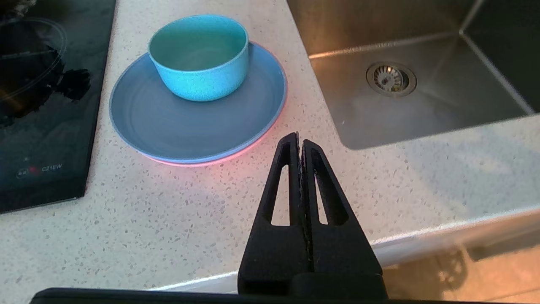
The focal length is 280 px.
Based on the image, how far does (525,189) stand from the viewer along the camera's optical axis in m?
0.277

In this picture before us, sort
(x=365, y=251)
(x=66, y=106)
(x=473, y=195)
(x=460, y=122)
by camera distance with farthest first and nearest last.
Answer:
(x=460, y=122), (x=66, y=106), (x=473, y=195), (x=365, y=251)

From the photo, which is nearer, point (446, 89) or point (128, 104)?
point (128, 104)

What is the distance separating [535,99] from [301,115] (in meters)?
0.573

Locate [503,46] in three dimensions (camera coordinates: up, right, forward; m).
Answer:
(0.249, 0.535, 0.623)

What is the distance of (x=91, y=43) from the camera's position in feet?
1.421

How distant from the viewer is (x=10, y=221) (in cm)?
28.4

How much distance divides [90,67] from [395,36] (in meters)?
0.681

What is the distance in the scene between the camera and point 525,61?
0.580m

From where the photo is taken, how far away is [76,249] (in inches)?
10.48

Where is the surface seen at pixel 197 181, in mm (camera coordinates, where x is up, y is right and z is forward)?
(-29, -81, 299)

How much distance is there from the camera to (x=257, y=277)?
7.1cm

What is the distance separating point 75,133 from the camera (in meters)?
0.335

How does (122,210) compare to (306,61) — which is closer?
(122,210)

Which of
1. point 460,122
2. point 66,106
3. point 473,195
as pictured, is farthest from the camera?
point 460,122

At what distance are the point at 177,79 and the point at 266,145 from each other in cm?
12.5

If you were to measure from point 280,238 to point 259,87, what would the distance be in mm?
294

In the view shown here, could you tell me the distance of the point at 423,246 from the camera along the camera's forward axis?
306mm

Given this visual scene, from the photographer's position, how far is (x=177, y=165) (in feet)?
0.991

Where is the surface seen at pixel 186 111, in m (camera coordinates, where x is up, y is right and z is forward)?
(0.055, -0.107, 0.347)

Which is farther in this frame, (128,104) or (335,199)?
(128,104)

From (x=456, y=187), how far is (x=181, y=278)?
288 mm

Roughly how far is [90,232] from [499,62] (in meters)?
0.858
